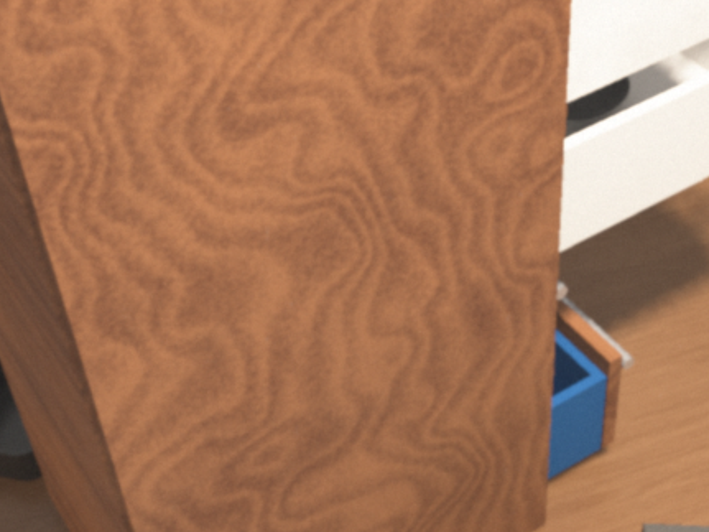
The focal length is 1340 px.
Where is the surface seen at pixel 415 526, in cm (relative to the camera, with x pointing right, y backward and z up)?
(4.1, -90.2, -17.6)

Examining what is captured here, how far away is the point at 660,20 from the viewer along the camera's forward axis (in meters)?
0.778

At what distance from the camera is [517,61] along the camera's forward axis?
2.282ft

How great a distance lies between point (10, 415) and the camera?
3.673 ft

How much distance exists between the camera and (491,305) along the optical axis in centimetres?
80.6

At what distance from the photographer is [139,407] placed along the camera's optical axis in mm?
690

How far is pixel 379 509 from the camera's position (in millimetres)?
866

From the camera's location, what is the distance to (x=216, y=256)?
65.8 cm

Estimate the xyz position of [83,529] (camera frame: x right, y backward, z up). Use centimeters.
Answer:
(-18.9, -94.3, -18.4)

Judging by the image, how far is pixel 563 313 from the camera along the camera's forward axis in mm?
1001

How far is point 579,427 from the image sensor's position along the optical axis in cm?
99.7
